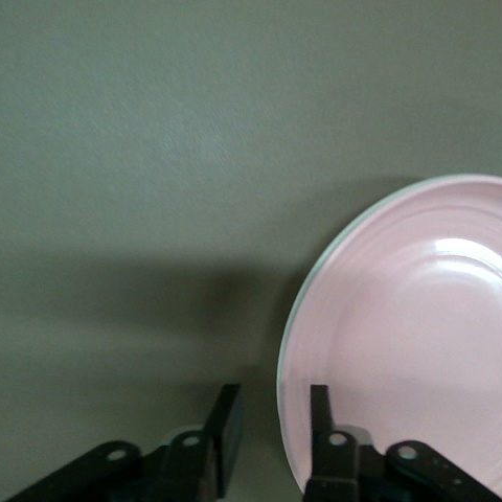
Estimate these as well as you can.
How far laterally do the gripper fingers have to travel to be aligned with the round matte pink plate at <454, 319> (m)?
Right: 0.095 m
In the direction the gripper is pointing, how far off is the round matte pink plate at <454, 319> (m)?
Around 0.062 m
How far is the round matte pink plate at <454, 319> displaced vertically from the end effector's aim, in the end effector frame (m)?
Up: 0.022 m
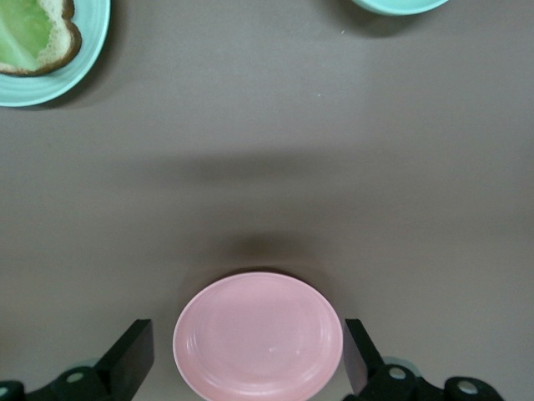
How far laterally do the gripper fingers have to travel to be aligned with the blue plate at <19, 91> (m)?
Left: 0.223 m
In the direction the gripper is pointing, how far off is the blue plate at <19, 91> (m)?
Around 0.148 m
How far is the blue plate at <19, 91> displaced vertically from the end effector's aim, in the end effector frame (m)?
Up: 0.155 m
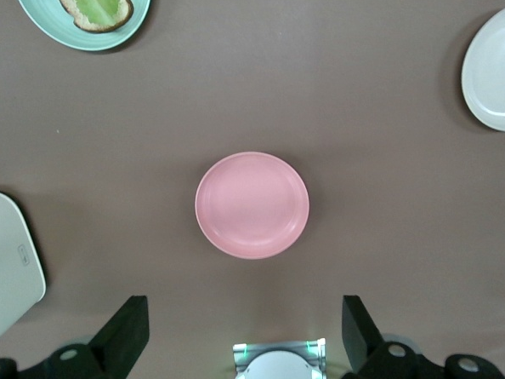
In the direction the gripper is pointing, how far off is the round matte pink plate at <252, 203> (m)?
Around 0.431 m
